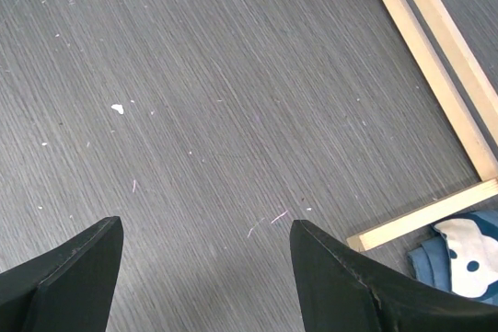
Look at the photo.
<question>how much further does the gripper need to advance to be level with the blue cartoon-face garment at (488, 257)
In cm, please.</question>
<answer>5.5</answer>
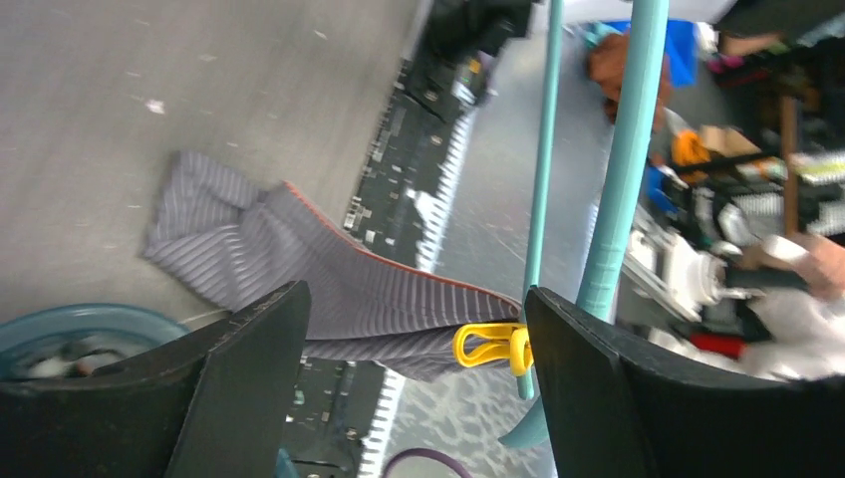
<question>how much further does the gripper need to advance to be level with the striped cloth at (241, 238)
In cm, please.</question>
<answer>15.3</answer>
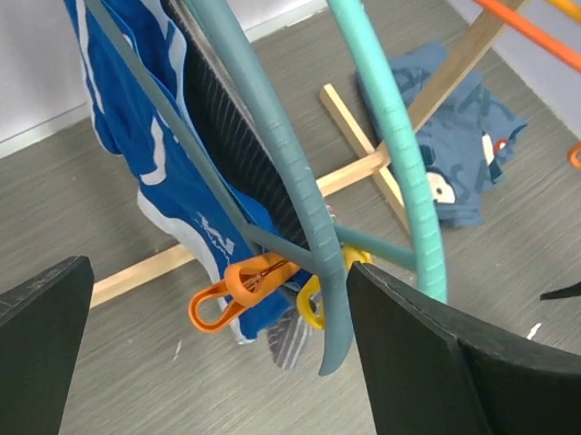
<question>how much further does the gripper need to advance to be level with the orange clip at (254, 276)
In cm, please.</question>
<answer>2.7</answer>
